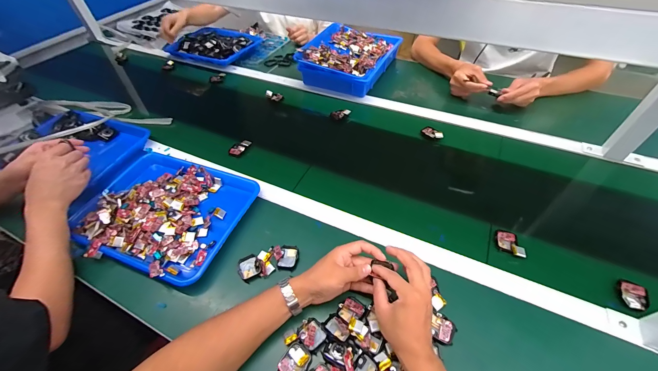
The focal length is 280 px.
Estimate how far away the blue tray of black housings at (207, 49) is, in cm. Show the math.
Endpoints: (163, 49), (262, 39)
True span ≈ 37.8 cm
Span in pixels = √((262 − 163)² + (49 − 39)²) = 100 px
Depth = focal length × true span ÷ span in pixels = 280 × 37.8 ÷ 100 = 105.8 cm
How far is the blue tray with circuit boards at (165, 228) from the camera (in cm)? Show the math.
Endpoints: (73, 240), (259, 187)
True span ≈ 40.1 cm
Span in pixels = √((259 − 73)² + (240 − 187)²) = 193 px
Depth = focal length × true span ÷ span in pixels = 280 × 40.1 ÷ 193 = 58.2 cm
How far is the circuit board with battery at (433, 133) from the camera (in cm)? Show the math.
Endpoints: (422, 129), (443, 138)
True span ≈ 6.0 cm
Span in pixels = √((443 − 422)² + (138 − 129)²) = 23 px
Depth = focal length × true span ÷ span in pixels = 280 × 6.0 ÷ 23 = 73.0 cm
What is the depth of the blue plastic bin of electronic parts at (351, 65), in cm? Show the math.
Endpoints: (296, 52), (385, 71)
True span ≈ 31.5 cm
Span in pixels = √((385 − 296)² + (71 − 52)²) = 91 px
Depth = focal length × true span ÷ span in pixels = 280 × 31.5 ÷ 91 = 96.9 cm
